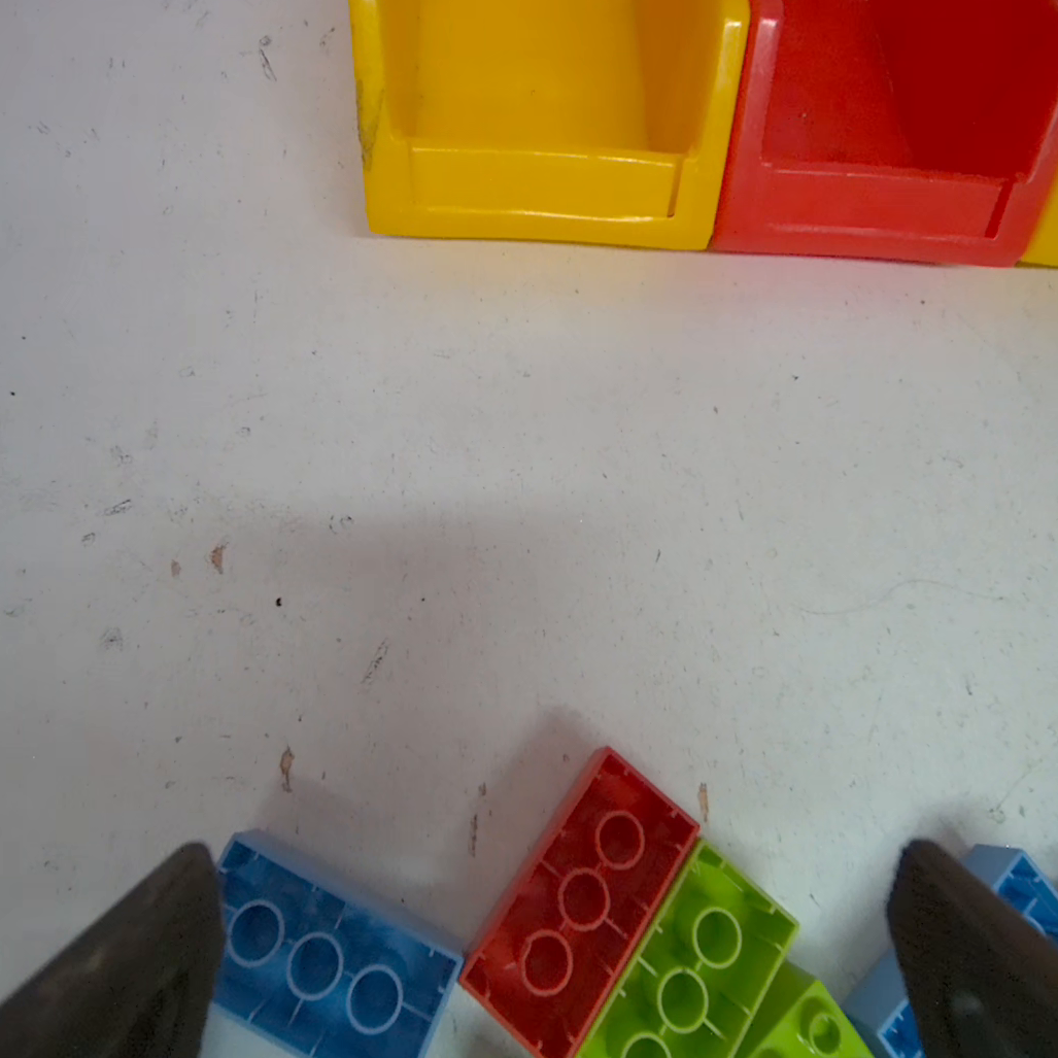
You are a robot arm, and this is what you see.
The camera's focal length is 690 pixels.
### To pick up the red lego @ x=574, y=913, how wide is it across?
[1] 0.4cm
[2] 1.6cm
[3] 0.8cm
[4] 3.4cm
4

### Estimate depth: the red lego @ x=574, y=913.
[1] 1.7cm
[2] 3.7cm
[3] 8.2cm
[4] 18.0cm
4

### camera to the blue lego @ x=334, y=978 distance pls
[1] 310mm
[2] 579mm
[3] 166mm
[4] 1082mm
3

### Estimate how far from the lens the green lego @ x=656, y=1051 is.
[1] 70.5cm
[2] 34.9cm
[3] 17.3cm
3

